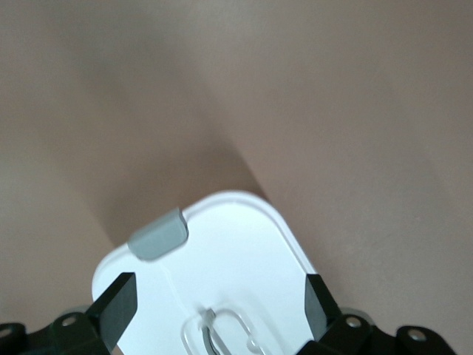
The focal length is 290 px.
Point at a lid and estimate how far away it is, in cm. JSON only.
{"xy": [244, 252], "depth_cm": 28.7}
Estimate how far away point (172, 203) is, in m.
0.443
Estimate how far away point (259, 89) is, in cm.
40.5
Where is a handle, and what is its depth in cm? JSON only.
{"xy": [208, 339], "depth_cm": 30.1}
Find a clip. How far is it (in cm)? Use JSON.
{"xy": [157, 234], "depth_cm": 28.5}
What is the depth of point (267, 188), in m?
0.427
